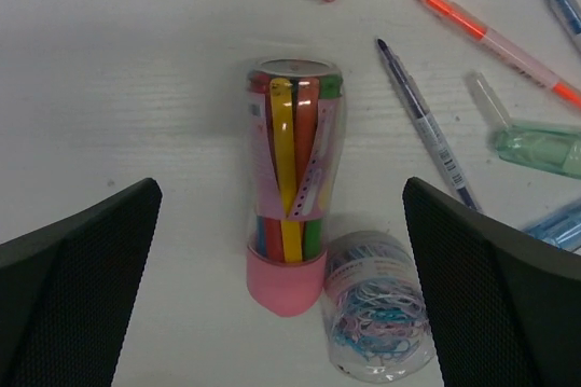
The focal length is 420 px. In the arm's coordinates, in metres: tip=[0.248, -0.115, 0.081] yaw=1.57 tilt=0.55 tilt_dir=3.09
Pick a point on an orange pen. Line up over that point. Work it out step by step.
Orange pen: at (451, 12)
Spot straight below the gripper: (276, 171)
Gap right in the picture ≈ 0.084 m
Gap up in the picture ≈ 0.067 m
Picture right, in the arm's axes = (cos(yaw), sin(yaw)) = (cos(1.57), sin(1.57)) = (0.001, 1.000)
Picture up, in the arm's axes = (-sin(yaw), cos(yaw)) = (-1.000, 0.001)
Move = gap right × picture right + gap up × picture up = 0.084 × (0.001, 1.000) + 0.067 × (-1.000, 0.001) = (-0.067, 0.084) m
New position = tip + move = (0.248, -0.115) + (-0.067, 0.084) = (0.181, -0.031) m
Distance to move = √((-0.067)² + 0.084²) = 0.107 m
Lined up before the move (within 0.02 m)? 0.107 ≥ 0.02, so no
